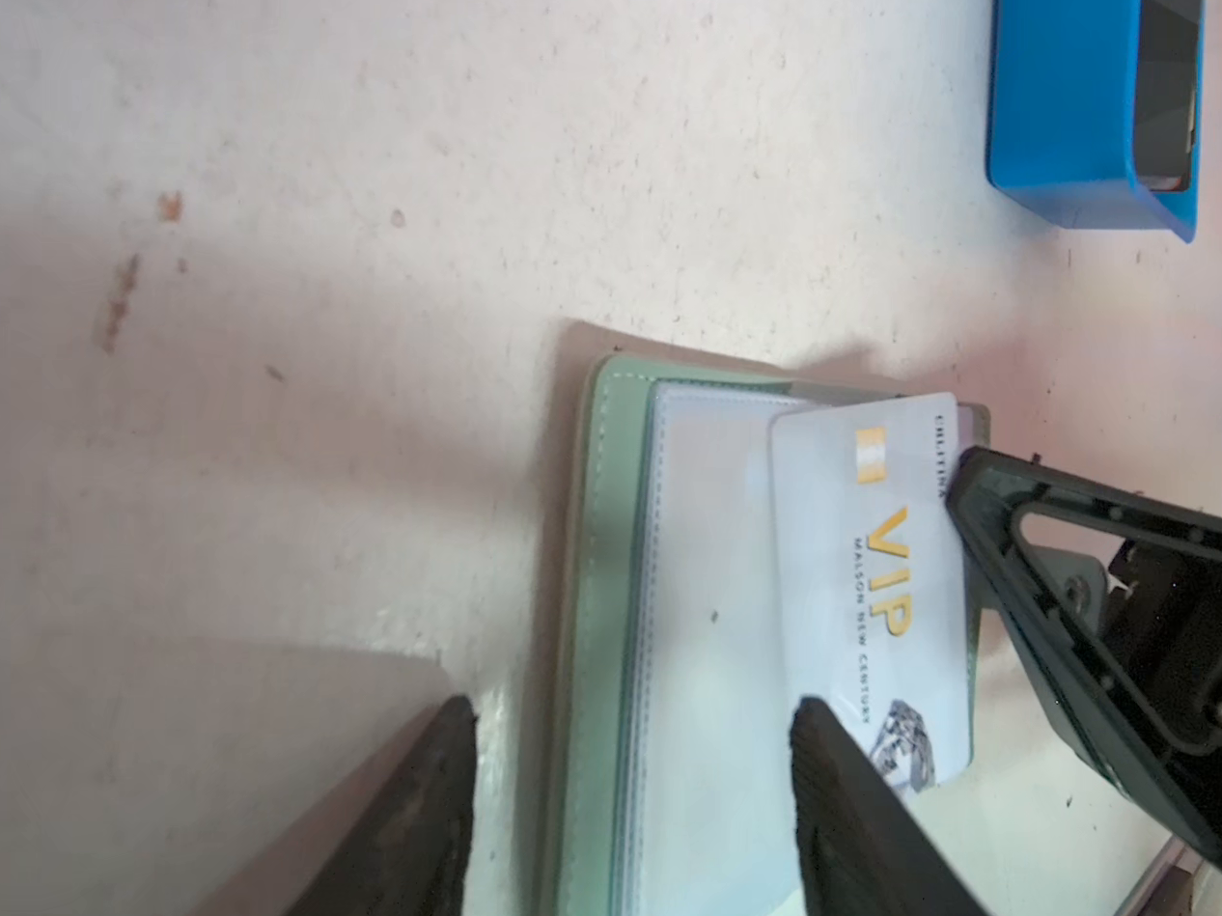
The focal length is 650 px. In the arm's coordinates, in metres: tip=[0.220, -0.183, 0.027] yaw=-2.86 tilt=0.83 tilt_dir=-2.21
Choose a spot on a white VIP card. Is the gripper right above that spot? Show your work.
White VIP card: pixel (871, 585)
Where the gripper would land: (579, 713)
Error right in the picture: about 0.074 m
Error up in the picture: about 0.006 m
Picture right, in the arm's axes = (cos(yaw), sin(yaw)) = (cos(-2.86), sin(-2.86)) = (-0.961, -0.278)
Picture up, in the arm's axes = (-sin(yaw), cos(yaw)) = (0.278, -0.961)
Move = error right * picture right + error up * picture up = 0.074 * (-0.961, -0.278) + 0.006 * (0.278, -0.961) = (-0.069, -0.026) m
Target = tip + move = (0.220, -0.183) + (-0.069, -0.026) = (0.151, -0.209) m
Distance to move = sqrt((-0.069)^2 + (-0.026)^2) = 0.074 m
Lined up (within 0.02 m)? 0.074 >= 0.02, so no
